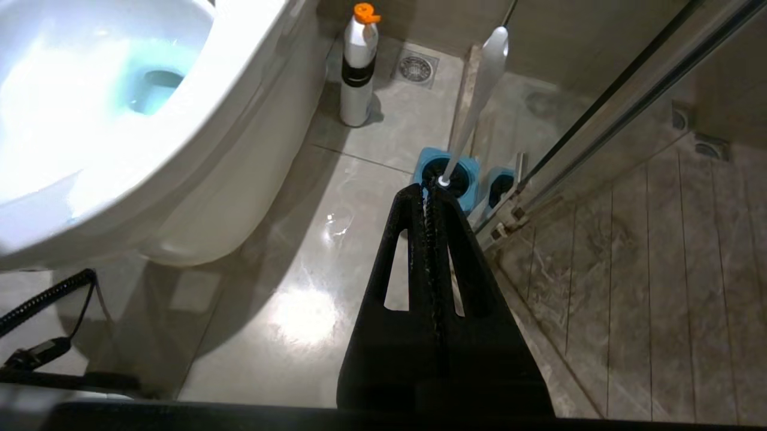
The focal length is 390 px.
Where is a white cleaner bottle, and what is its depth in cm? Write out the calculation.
Pixel: (358, 66)
Endpoints: (342, 63), (374, 66)
Size in the image = √((374 - 342)² + (66 - 63)²) = 32 px
Physical size ≈ 5.8 cm
Depth = focal length · physical size / size in the image = 390 · 5.8 / 32 = 70.7 cm
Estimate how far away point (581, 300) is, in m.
0.734
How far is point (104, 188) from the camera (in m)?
0.308
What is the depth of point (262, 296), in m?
0.684
